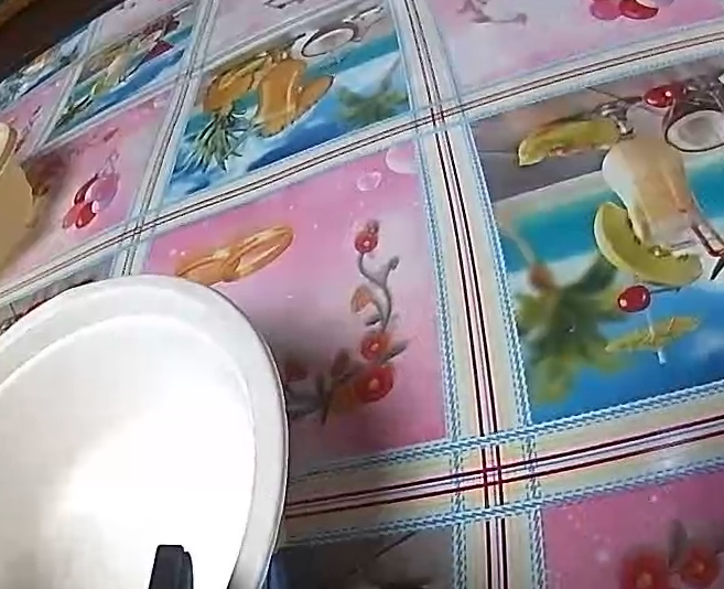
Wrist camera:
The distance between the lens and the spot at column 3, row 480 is 18.7 cm.
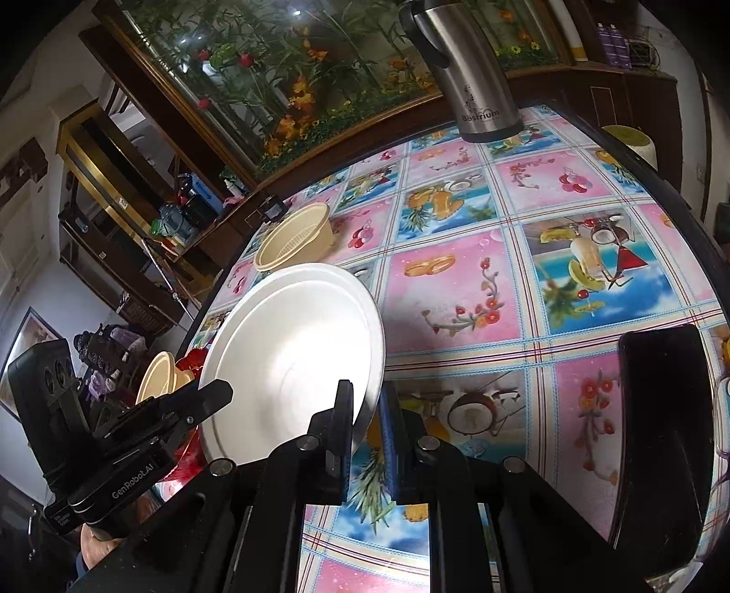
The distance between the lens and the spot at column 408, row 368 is 21.6 cm.
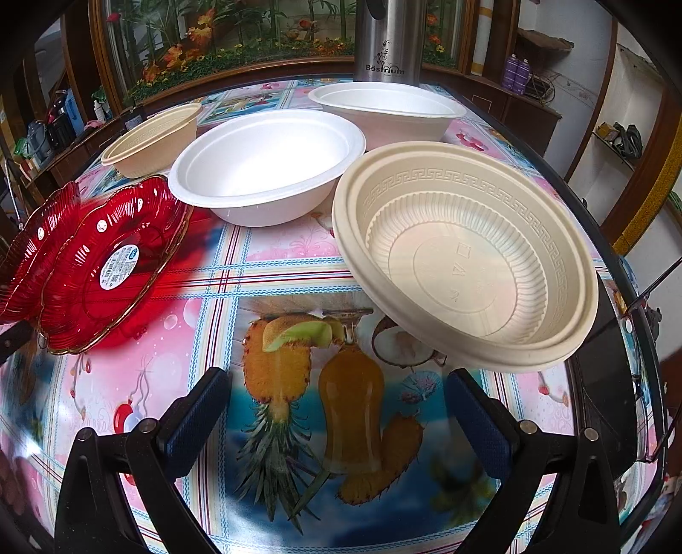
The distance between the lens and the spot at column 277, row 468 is 9.1 cm.
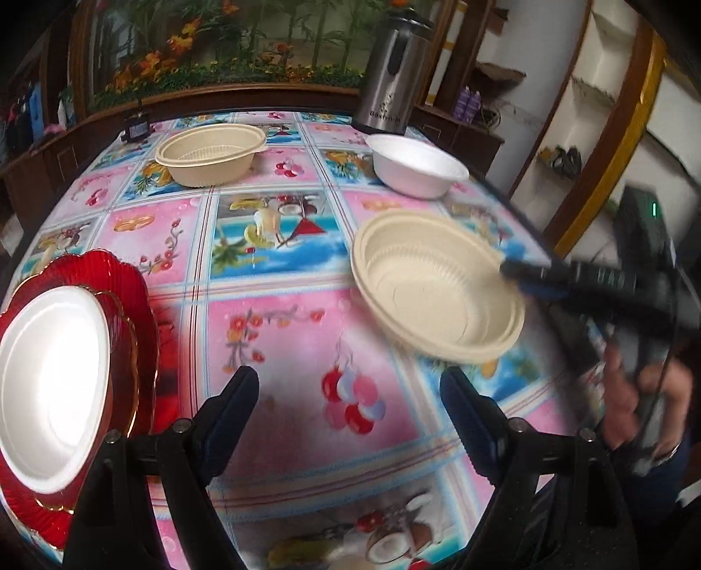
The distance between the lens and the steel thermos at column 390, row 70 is 37.8 cm.
